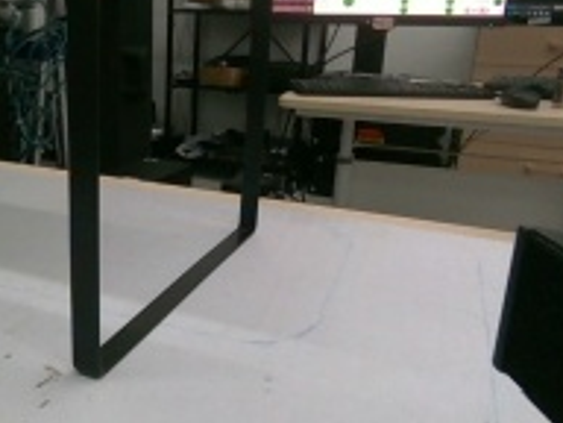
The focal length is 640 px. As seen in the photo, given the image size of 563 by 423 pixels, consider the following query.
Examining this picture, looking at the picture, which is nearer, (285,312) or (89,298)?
(89,298)

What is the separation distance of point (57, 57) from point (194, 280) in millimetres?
2223

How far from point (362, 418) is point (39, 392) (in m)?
0.12

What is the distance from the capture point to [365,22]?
1645 mm

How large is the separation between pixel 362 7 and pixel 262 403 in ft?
5.01

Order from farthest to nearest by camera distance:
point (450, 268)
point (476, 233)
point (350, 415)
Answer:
point (476, 233) > point (450, 268) > point (350, 415)

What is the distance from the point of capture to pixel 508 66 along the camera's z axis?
7.673ft

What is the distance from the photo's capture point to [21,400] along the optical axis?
216 millimetres

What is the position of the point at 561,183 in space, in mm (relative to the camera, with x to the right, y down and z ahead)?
(653, -67, 1690)

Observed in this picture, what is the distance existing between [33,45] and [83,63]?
7.601 feet

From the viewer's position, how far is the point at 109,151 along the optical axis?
248.3 cm

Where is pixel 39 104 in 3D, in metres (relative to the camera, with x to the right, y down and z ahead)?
(-0.907, -0.406, 2.281)

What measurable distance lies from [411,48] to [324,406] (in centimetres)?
299.5

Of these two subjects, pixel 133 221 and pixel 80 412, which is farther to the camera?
pixel 133 221

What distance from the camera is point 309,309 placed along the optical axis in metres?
0.32

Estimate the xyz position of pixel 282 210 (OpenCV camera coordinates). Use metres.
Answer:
(-0.001, -0.001, 0.472)

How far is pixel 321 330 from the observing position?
29.7 cm

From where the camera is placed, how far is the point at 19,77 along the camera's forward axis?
2.22 meters

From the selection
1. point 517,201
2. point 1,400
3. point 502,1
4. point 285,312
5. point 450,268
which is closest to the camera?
point 1,400

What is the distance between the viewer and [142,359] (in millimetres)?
254

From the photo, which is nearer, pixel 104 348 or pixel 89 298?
pixel 89 298

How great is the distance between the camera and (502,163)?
7.389ft

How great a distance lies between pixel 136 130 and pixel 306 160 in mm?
804
